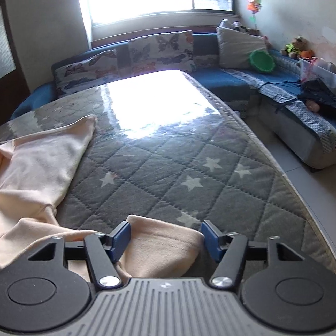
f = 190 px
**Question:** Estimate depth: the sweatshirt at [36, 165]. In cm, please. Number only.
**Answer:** 25.9

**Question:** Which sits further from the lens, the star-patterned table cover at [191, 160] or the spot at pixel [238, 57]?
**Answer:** spot at pixel [238, 57]

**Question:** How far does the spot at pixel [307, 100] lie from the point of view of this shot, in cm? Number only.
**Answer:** 95.8

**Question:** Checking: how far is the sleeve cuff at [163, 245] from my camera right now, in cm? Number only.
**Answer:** 12.5

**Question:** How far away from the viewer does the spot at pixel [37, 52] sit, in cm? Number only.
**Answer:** 133.8

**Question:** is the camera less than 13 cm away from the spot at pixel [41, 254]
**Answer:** yes

